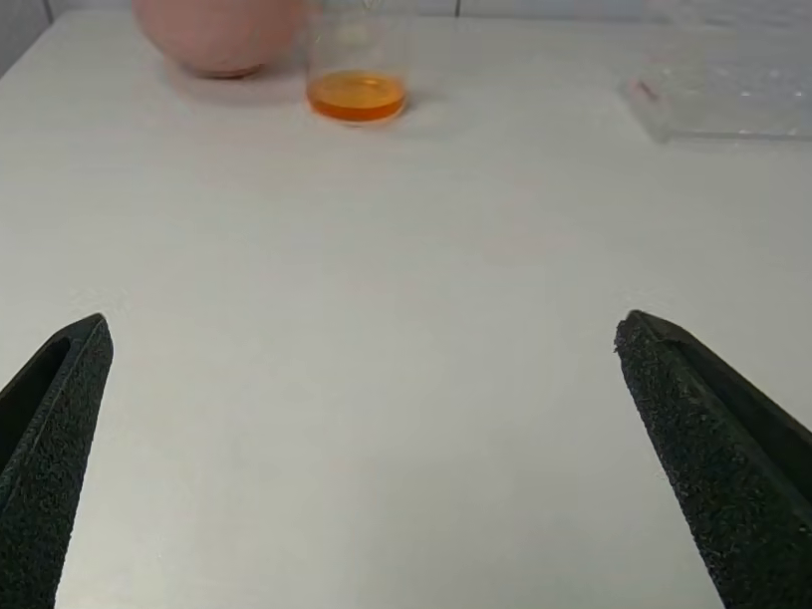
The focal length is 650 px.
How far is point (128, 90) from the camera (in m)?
0.49
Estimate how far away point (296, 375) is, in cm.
28.8
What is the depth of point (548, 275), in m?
0.34
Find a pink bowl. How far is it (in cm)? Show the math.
Location: (223, 36)
Opposite edges: (147, 38), (293, 38)
Span in the image = 293 - 147 = 146 px
Physical span ≈ 10.9 cm
Depth = focal length * physical span / span in the image = 650 * 10.9 / 146 = 48.5 cm
